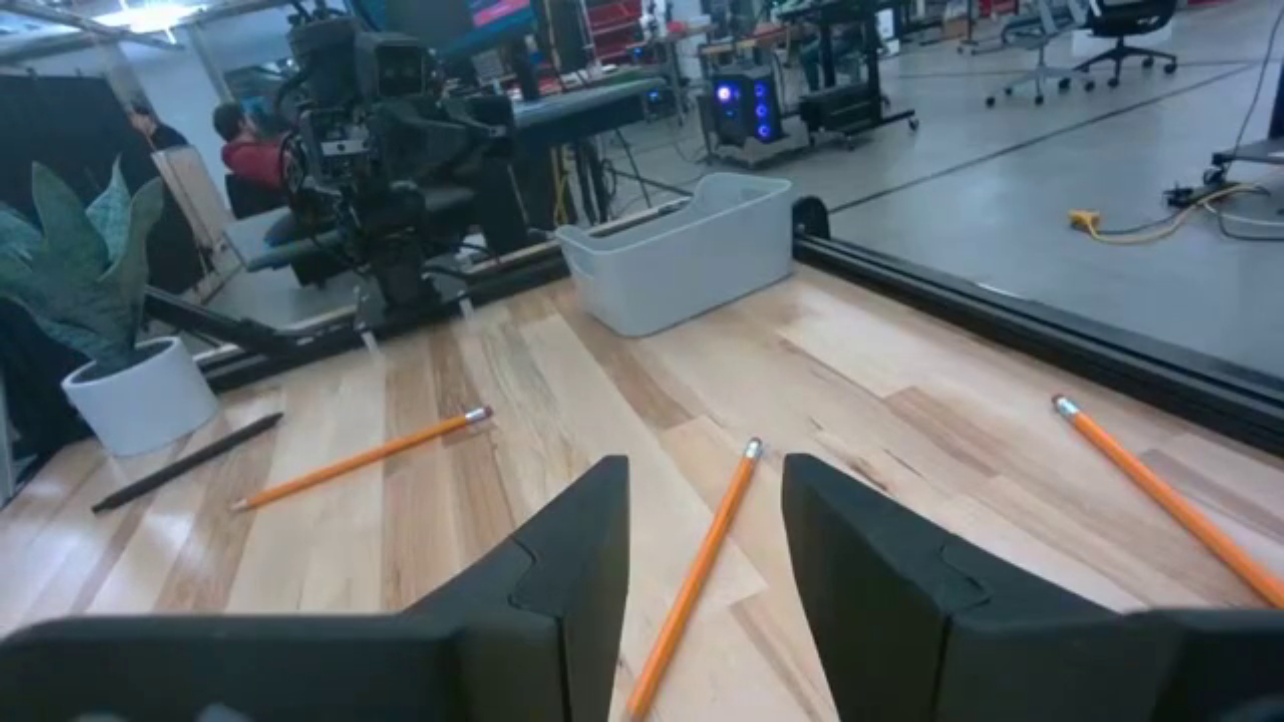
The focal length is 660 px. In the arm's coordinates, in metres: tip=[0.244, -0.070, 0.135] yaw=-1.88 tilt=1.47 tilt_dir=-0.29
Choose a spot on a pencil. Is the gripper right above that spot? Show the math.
Pencil: pixel (1178, 508)
Going straight down, the gripper lands: below the picture
Offset right in the picture ≈ 0.190 m
Offset up in the picture ≈ 0.128 m
Picture right, in the arm's axes = (cos(yaw), sin(yaw)) = (cos(-1.88), sin(-1.88)) = (-0.304, -0.953)
Picture up, in the arm's axes = (-sin(yaw), cos(yaw)) = (0.953, -0.304)
Move = offset right × picture right + offset up × picture up = 0.190 × (-0.304, -0.953) + 0.128 × (0.953, -0.304) = (0.064, -0.220) m
Goal = tip + move = (0.244, -0.070) + (0.064, -0.220) = (0.308, -0.290) m
Distance to move = √(0.064² + (-0.220)²) = 0.229 m
Lined up (within 0.02 m)? 0.229 ≥ 0.02, so no
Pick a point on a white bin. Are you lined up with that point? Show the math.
White bin: pixel (667, 269)
Going straight down, the gripper lands: below the picture
Offset right in the picture ≈ -0.014 m
Offset up in the picture ≈ 0.423 m
Picture right, in the arm's axes = (cos(yaw), sin(yaw)) = (cos(-1.88), sin(-1.88)) = (-0.304, -0.953)
Picture up, in the arm's axes = (-sin(yaw), cos(yaw)) = (0.953, -0.304)
Move = offset right × picture right + offset up × picture up = -0.014 × (-0.304, -0.953) + 0.423 × (0.953, -0.304) = (0.407, -0.115) m
Goal = tip + move = (0.244, -0.070) + (0.407, -0.115) = (0.651, -0.185) m
Distance to move = √(0.407² + (-0.115)²) = 0.423 m
Lined up (within 0.02 m)? 0.423 ≥ 0.02, so no
